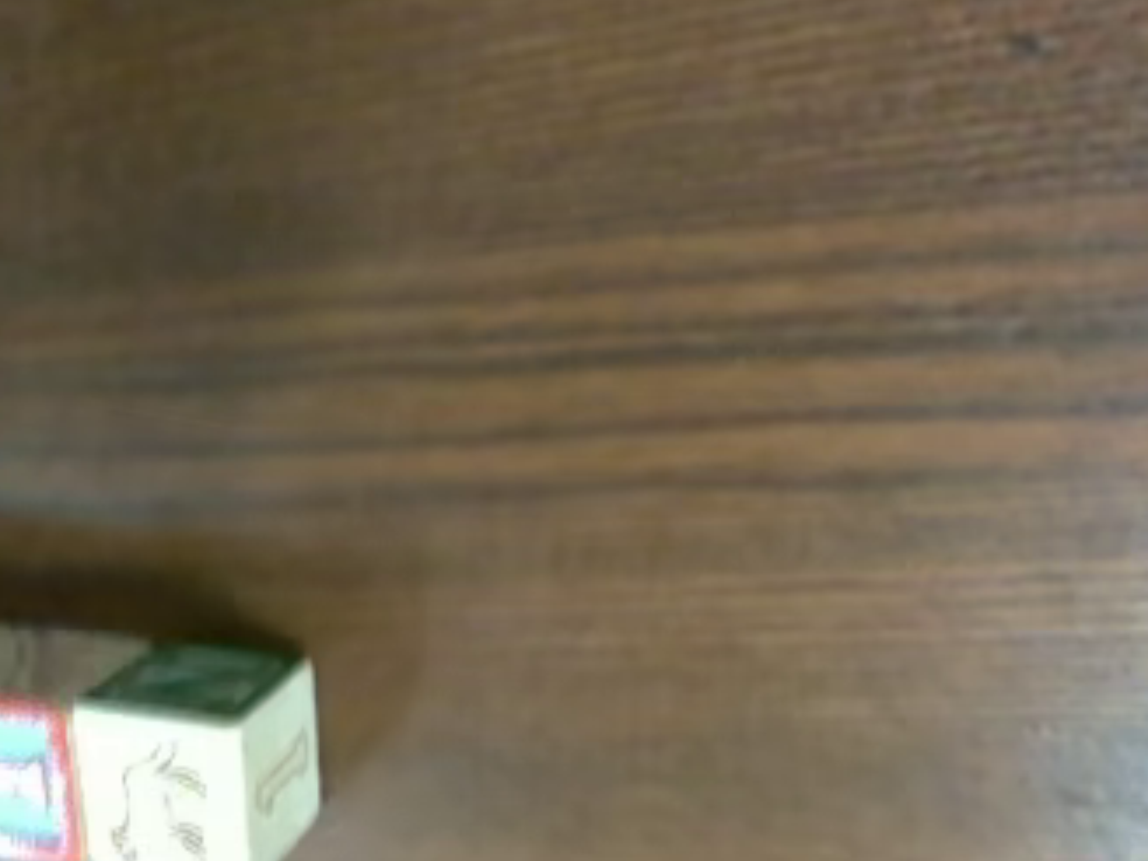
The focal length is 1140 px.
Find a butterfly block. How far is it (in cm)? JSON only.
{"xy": [197, 726], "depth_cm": 17.3}
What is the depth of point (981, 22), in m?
0.141
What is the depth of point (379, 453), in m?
0.182
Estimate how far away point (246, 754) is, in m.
0.175
